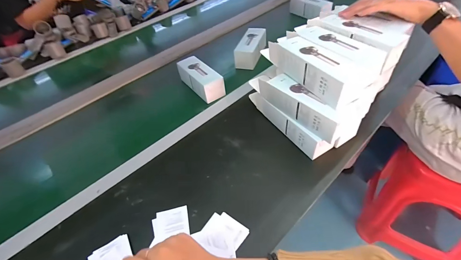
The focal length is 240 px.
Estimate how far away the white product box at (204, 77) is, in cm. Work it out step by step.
Opposite edges: (182, 60), (222, 96)
True size: about 15.4 cm
Apparent size = sqrt((222 - 182)^2 + (96 - 60)^2) = 54 px
Distance from the camera = focal length * true size / apparent size = 240 * 15.4 / 54 = 68.4 cm
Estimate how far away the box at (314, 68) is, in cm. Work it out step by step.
Opposite edges: (268, 43), (351, 100)
True size: about 19.2 cm
Apparent size = sqrt((351 - 268)^2 + (100 - 43)^2) = 101 px
Distance from the camera = focal length * true size / apparent size = 240 * 19.2 / 101 = 45.6 cm
